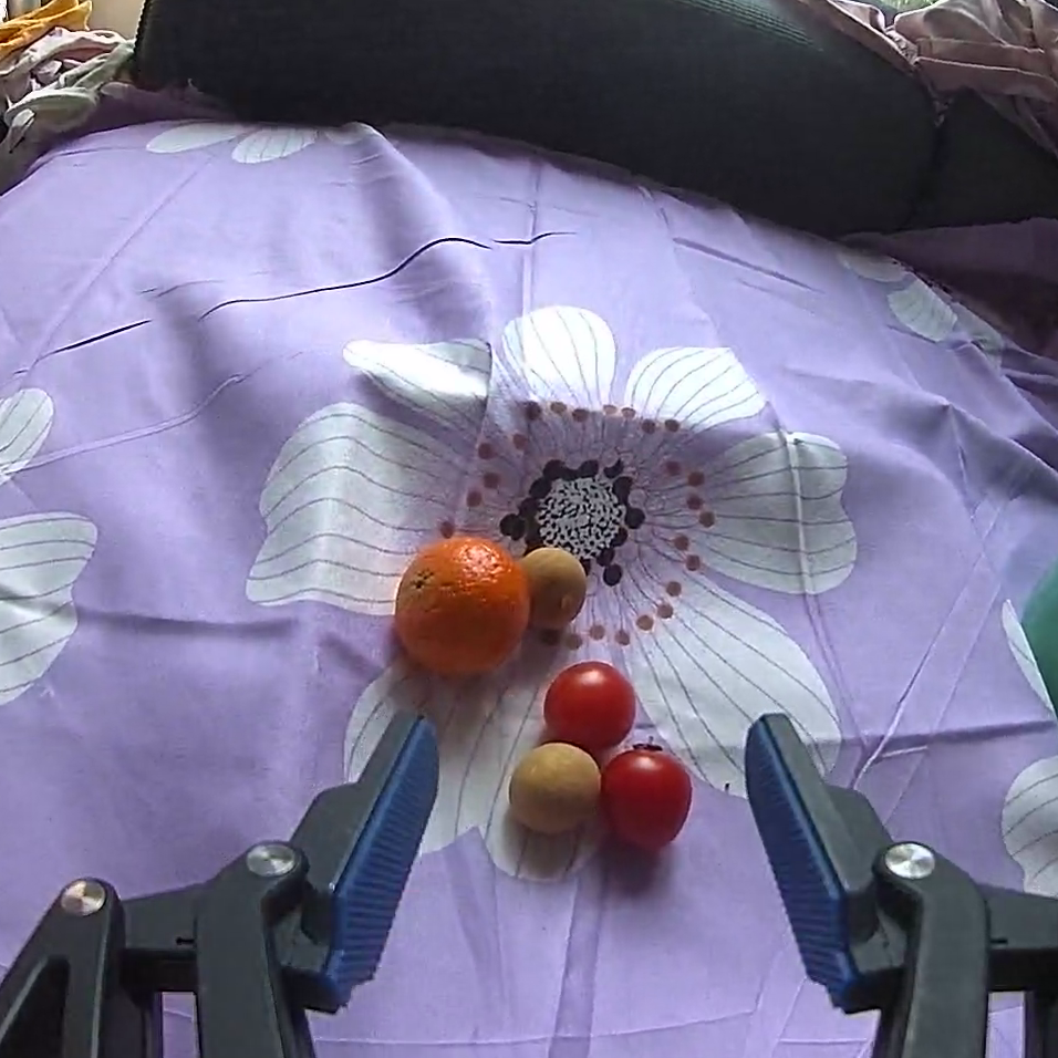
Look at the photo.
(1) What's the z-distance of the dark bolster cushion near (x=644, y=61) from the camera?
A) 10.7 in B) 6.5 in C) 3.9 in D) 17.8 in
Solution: D) 17.8 in
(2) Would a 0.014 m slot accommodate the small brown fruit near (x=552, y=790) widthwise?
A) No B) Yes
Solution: A) No
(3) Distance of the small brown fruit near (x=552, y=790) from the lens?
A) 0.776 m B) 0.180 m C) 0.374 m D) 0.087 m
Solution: B) 0.180 m
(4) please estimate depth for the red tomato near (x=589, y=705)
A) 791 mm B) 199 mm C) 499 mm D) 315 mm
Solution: B) 199 mm
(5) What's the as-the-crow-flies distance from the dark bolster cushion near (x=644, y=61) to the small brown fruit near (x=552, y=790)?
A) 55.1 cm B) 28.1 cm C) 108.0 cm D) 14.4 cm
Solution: A) 55.1 cm
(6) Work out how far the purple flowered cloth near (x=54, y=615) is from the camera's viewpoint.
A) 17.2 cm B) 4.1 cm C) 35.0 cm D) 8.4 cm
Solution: A) 17.2 cm
